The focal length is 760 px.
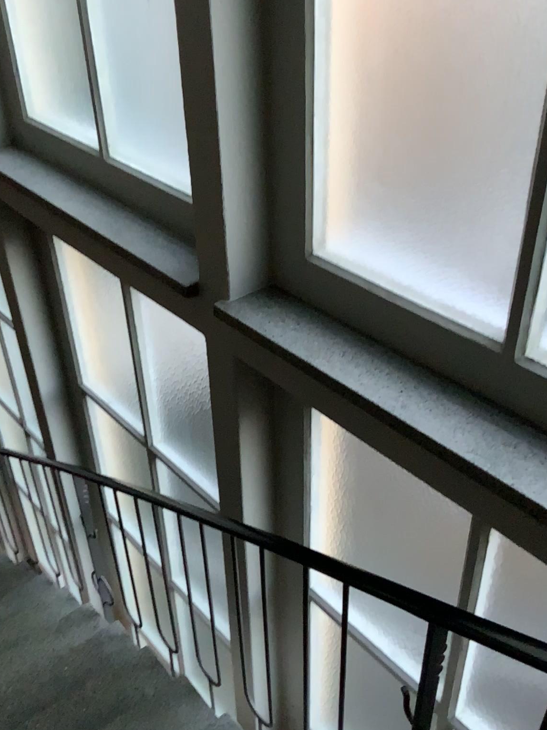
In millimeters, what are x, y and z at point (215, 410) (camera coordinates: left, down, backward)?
(172, 135, -2260)

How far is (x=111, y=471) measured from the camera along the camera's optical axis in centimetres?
368

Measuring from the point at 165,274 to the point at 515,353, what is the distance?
1095 mm

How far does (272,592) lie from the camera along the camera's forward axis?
109 inches

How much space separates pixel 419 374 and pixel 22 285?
2.32 metres

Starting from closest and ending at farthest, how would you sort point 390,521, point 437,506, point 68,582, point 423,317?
point 423,317
point 437,506
point 390,521
point 68,582

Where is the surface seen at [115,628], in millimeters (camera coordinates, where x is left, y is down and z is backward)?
(717, 1195, -3443)

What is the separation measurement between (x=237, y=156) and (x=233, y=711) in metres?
2.08

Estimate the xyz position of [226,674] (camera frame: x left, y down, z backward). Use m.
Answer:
(0.18, 1.17, -2.87)

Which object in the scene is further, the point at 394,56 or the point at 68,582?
the point at 68,582

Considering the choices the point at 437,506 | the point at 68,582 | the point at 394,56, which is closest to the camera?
the point at 394,56

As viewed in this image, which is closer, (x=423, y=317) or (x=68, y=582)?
(x=423, y=317)

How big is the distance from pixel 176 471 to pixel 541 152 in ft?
7.15

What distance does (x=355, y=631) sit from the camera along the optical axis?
2463mm

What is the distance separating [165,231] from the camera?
7.94 feet

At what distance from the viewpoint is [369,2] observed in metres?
1.54

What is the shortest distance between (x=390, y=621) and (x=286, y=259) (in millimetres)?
1229

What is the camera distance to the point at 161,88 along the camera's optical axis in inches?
89.4

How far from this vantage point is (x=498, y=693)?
2093 millimetres

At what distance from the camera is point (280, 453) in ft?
7.88

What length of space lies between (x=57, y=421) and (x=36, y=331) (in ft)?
1.76

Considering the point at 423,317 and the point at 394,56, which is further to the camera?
the point at 423,317

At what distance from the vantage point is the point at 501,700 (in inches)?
81.7
